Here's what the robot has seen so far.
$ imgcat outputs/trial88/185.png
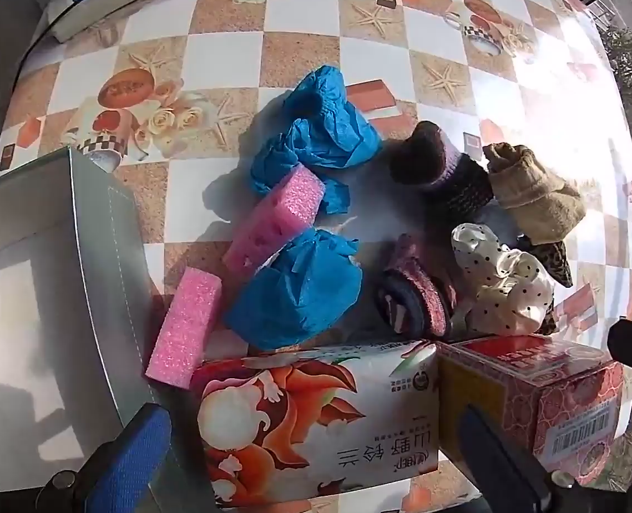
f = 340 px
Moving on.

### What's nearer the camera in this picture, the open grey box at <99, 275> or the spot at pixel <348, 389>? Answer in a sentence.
Comparing how far the open grey box at <99, 275> and the spot at pixel <348, 389> are from the camera, the nearer is the open grey box at <99, 275>.

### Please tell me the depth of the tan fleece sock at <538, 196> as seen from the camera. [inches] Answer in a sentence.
The tan fleece sock at <538, 196> appears at a camera distance of 7.1 inches.

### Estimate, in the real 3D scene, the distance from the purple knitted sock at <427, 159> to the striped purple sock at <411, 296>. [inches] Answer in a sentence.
The straight-line distance between the purple knitted sock at <427, 159> and the striped purple sock at <411, 296> is 3.5 inches.

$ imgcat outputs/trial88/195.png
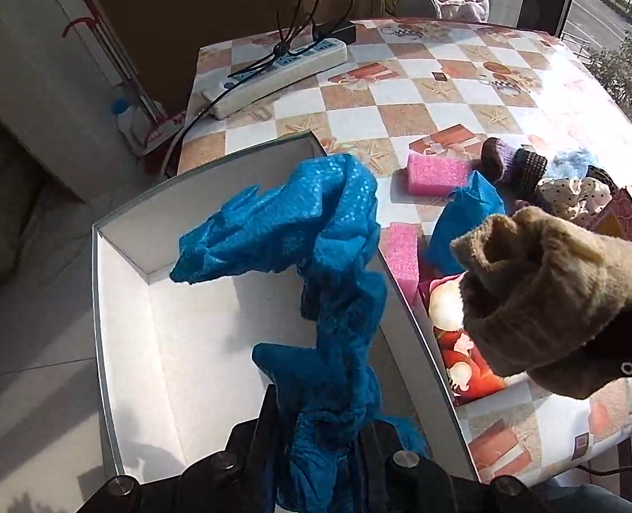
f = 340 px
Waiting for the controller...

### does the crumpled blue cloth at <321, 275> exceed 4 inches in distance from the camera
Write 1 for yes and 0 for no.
0

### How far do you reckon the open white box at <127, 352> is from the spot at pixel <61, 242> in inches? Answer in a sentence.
The direct distance between the open white box at <127, 352> and the spot at pixel <61, 242> works out to 49.2 inches.

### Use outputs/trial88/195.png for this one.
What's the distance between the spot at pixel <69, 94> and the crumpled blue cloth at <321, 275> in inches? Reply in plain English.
Straight-line distance, the spot at pixel <69, 94> to the crumpled blue cloth at <321, 275>: 46.6 inches.

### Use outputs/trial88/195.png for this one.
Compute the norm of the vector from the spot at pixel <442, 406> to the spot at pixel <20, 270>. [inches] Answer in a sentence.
Going straight from the spot at pixel <442, 406> to the spot at pixel <20, 270> covers 64.7 inches.

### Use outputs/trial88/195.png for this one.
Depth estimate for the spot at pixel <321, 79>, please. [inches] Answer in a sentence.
The distance between the lens and the spot at pixel <321, 79> is 17.9 inches.

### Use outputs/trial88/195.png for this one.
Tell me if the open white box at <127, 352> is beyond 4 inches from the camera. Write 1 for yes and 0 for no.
1

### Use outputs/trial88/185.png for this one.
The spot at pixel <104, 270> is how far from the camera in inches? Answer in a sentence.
Relative to the camera, the spot at pixel <104, 270> sits at a depth of 6.0 inches.

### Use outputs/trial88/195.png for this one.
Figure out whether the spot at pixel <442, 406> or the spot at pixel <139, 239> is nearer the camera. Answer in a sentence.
The spot at pixel <139, 239> and the spot at pixel <442, 406> differ in depth, and the closer of them is the spot at pixel <442, 406>.

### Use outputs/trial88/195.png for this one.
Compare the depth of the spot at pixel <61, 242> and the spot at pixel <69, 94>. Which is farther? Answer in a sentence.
Of the spot at pixel <61, 242> and the spot at pixel <69, 94>, the one farther from the camera is the spot at pixel <61, 242>.

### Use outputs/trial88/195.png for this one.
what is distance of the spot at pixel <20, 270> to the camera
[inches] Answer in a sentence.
The camera is separated from the spot at pixel <20, 270> by 42.6 inches.

